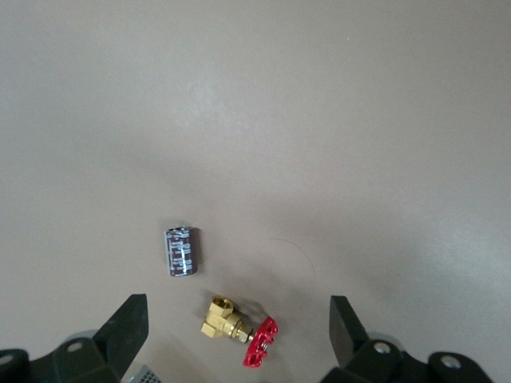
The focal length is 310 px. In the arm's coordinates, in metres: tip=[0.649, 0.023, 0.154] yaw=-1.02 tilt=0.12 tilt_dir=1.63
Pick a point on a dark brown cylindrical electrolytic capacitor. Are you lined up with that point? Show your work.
Dark brown cylindrical electrolytic capacitor: at (181, 261)
Where the gripper would land: (265, 249)
Gap right in the picture: about -0.081 m
Gap up in the picture: about -0.006 m
Picture right, in the arm's axes = (cos(yaw), sin(yaw)) = (cos(-1.02), sin(-1.02)) = (0.523, -0.852)
Picture up, in the arm's axes = (-sin(yaw), cos(yaw)) = (0.852, 0.523)
Move = gap right * picture right + gap up * picture up = -0.081 * (0.523, -0.852) + (-0.006) * (0.852, 0.523) = (-0.047, 0.066) m
New position = tip + move = (0.649, 0.023) + (-0.047, 0.066) = (0.602, 0.089) m
Distance to move = sqrt((-0.047)^2 + 0.066^2) = 0.081 m
Lined up (within 0.02 m)? 0.081 >= 0.02, so no
